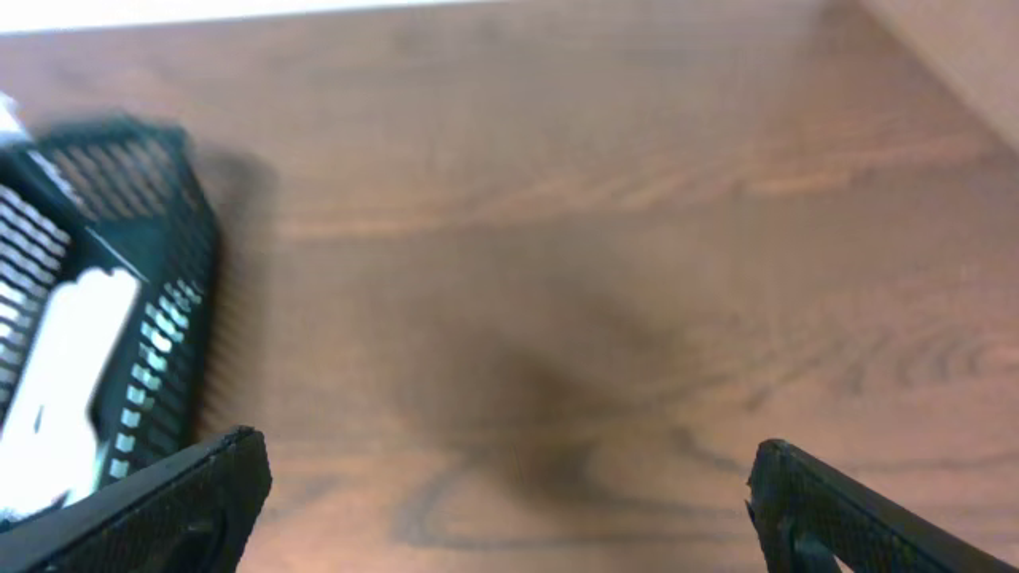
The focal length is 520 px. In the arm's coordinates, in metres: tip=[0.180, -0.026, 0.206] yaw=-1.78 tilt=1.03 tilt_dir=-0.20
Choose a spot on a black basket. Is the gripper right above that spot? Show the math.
Black basket: at (104, 206)
Where the gripper would land: below the image
Error right in the image ≈ -0.299 m
Error up in the image ≈ 0.233 m
Image right, in the arm's axes = (cos(yaw), sin(yaw)) = (cos(-1.78), sin(-1.78)) = (-0.208, -0.978)
Image up, in the arm's axes = (-sin(yaw), cos(yaw)) = (0.978, -0.208)
Move = error right · image right + error up · image up = -0.299 · (-0.208, -0.978) + 0.233 · (0.978, -0.208) = (0.290, 0.244) m
Goal = tip + move = (0.180, -0.026) + (0.290, 0.244) = (0.470, 0.218) m
Length of the move = √(0.290² + 0.244²) = 0.379 m
Lined up (within 0.02 m)? 0.379 ≥ 0.02, so no
